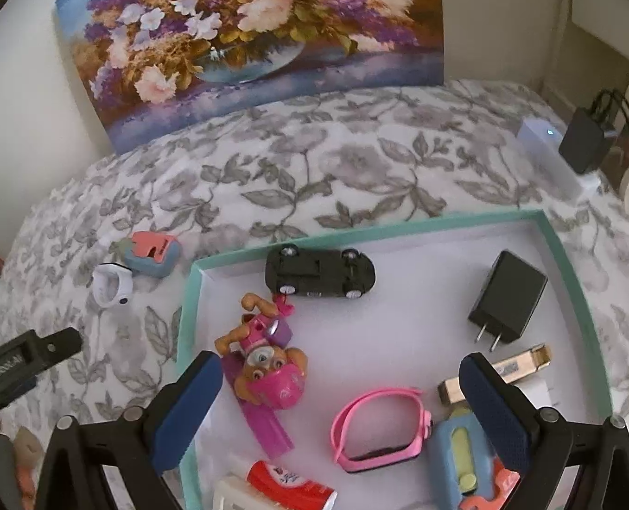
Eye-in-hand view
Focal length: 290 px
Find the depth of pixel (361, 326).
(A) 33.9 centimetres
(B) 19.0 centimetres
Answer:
B
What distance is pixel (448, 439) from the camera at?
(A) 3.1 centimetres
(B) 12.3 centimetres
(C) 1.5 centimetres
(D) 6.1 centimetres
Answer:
B
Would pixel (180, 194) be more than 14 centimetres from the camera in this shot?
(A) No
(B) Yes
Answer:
B
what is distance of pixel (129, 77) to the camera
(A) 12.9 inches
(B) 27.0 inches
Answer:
A
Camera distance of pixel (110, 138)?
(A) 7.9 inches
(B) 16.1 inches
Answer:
B
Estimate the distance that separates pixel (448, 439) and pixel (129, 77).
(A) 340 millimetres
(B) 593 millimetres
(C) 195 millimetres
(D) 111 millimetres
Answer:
B
